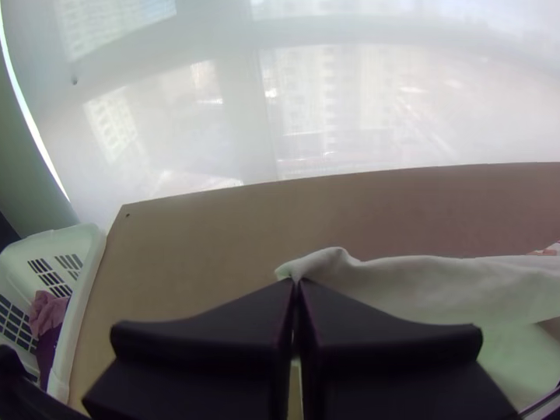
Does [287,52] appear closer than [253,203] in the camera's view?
No

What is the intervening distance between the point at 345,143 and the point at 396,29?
0.256 metres

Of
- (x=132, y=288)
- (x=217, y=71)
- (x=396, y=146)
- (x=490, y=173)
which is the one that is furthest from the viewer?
(x=396, y=146)

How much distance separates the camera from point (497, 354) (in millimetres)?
138

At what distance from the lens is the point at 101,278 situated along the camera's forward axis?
261 millimetres

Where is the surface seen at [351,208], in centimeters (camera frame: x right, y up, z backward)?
(7.8, 0.1, -28.8)

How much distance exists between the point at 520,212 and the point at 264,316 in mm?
356

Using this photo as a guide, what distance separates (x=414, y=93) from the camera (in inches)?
17.45

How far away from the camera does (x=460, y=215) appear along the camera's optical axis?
0.254m

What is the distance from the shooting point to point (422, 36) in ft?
1.191

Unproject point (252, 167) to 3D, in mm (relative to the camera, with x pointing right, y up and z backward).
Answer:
(-58, 89, -559)

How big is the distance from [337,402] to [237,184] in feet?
1.863

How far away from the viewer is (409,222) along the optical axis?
260 millimetres

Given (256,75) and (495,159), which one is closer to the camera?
(256,75)

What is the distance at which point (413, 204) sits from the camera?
0.280 meters

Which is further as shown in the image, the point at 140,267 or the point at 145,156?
the point at 145,156

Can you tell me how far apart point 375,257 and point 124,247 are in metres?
0.288

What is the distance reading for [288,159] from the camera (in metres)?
0.548

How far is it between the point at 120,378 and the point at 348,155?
554mm

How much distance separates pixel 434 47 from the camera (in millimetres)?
375

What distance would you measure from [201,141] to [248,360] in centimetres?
53.0

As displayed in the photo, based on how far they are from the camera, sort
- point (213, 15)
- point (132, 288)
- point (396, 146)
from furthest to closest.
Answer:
point (396, 146) → point (213, 15) → point (132, 288)

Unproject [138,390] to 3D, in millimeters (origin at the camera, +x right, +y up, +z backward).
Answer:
(-24, -30, -32)
